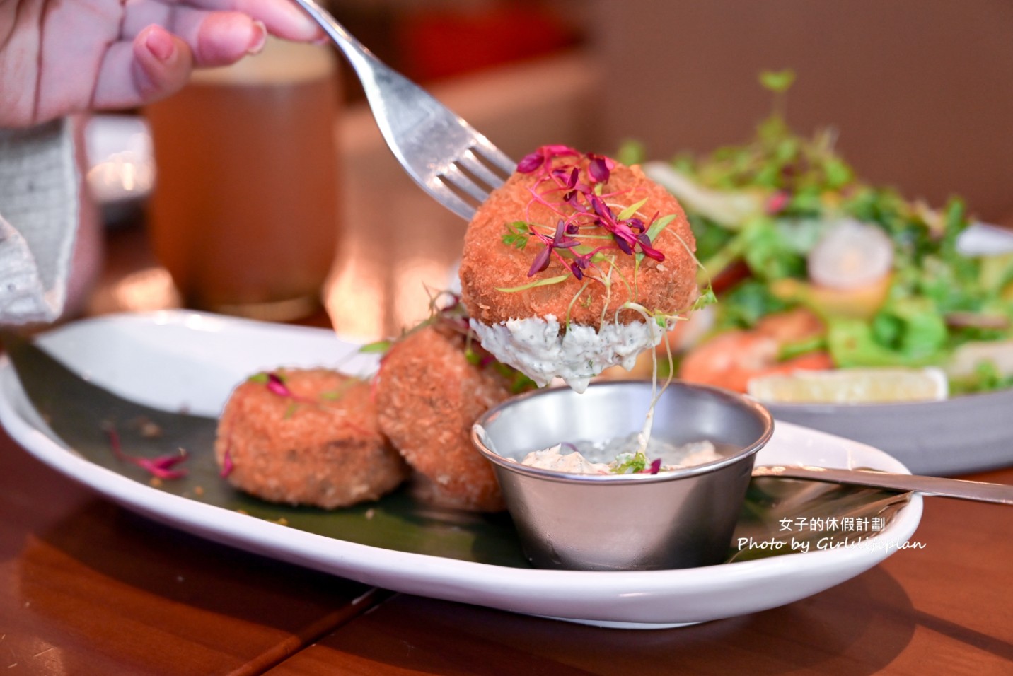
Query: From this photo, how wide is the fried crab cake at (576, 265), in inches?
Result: Maybe 2.1 inches.
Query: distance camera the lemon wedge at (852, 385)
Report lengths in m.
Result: I'd say 0.459 meters.
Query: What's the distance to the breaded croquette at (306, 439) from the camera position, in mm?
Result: Close to 408 millimeters.
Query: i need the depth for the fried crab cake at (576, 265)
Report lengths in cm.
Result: It's roughly 35.0 centimeters from the lens.
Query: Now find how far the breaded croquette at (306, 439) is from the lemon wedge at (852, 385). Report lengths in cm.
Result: It's about 17.2 centimeters.
